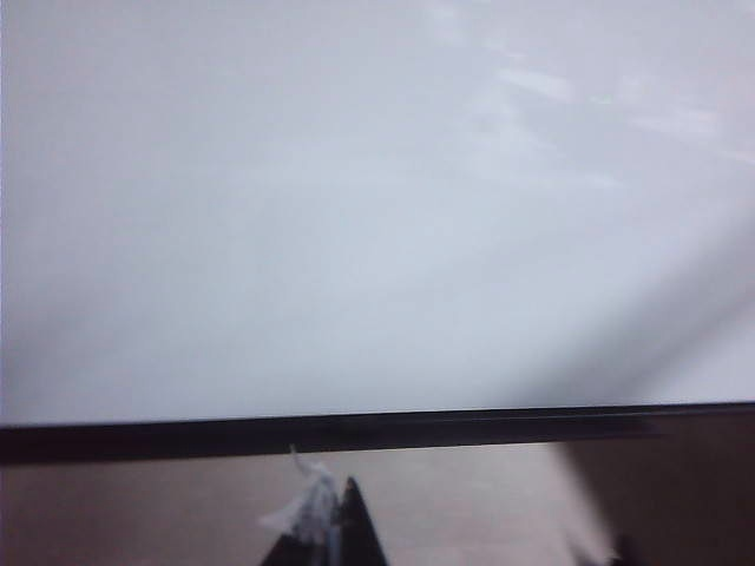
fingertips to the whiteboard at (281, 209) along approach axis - 29.8 centimetres
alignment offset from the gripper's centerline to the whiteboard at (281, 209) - left 7.0 centimetres, down 6.0 centimetres
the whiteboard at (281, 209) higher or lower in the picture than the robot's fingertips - higher
